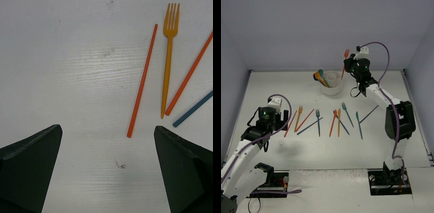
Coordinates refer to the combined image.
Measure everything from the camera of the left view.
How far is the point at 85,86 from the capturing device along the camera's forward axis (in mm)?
293

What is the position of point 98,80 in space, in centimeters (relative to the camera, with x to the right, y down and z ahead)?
(-1.3, -4.4, 29.0)

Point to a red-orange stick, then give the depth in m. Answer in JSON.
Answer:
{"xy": [142, 87], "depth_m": 0.277}

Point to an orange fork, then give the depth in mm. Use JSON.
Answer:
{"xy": [167, 53], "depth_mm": 272}

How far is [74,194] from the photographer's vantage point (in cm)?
29.1

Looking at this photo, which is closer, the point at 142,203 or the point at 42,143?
the point at 42,143

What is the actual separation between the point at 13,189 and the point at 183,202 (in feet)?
0.28

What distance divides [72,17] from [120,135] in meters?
0.22

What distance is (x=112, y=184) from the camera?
282 millimetres

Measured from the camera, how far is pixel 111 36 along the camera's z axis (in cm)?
28.9

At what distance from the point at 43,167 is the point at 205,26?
0.30 meters

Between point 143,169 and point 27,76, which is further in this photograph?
point 27,76

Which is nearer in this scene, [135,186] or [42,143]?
[42,143]

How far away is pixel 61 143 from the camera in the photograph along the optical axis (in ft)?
0.97

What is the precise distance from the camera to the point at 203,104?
0.866 ft

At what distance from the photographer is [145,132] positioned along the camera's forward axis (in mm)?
276

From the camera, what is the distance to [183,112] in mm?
268

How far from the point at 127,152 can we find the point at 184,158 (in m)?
0.20

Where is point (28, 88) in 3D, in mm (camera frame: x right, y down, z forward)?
(-136, -31, 309)
